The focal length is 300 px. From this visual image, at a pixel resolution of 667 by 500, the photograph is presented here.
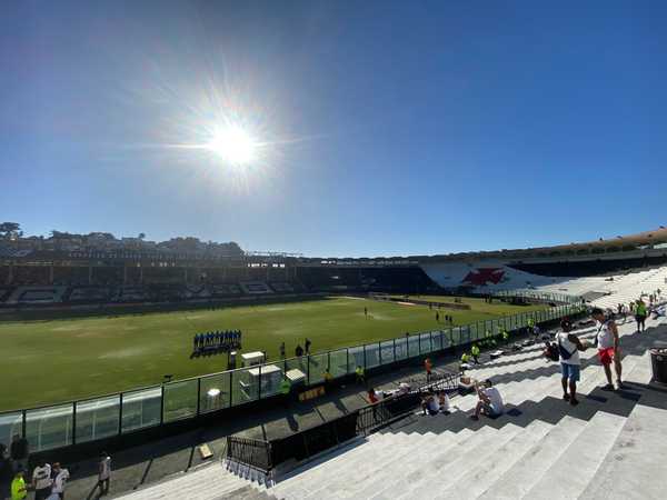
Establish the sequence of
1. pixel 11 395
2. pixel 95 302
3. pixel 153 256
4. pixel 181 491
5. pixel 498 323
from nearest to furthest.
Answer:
pixel 181 491 → pixel 11 395 → pixel 498 323 → pixel 95 302 → pixel 153 256

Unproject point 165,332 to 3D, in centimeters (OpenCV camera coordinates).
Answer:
(-1837, 903, 3269)

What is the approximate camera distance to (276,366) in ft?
54.4

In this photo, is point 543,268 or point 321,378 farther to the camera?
point 543,268

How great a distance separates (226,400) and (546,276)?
82.0 meters

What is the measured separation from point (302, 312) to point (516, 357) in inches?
1290

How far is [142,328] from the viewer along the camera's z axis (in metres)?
35.2

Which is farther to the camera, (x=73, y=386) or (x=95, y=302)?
(x=95, y=302)

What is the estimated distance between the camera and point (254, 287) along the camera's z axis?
79.4 metres

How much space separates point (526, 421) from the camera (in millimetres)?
7000

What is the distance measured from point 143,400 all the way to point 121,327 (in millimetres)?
29821

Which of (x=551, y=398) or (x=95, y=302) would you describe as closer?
(x=551, y=398)

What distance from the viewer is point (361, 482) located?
20.4 ft

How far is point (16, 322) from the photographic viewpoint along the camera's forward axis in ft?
134

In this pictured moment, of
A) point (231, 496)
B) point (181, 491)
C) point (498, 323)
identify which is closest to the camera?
point (231, 496)

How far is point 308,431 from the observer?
28.4 ft

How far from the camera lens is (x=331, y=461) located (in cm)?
785

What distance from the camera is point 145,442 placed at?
12.3m

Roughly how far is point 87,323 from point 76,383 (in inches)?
1070

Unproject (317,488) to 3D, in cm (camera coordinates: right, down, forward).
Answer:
(-34, 505, 635)

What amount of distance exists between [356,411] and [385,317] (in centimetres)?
3297

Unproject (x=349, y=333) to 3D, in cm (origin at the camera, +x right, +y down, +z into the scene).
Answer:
(167, 872, 3112)

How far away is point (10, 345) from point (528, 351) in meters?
43.9
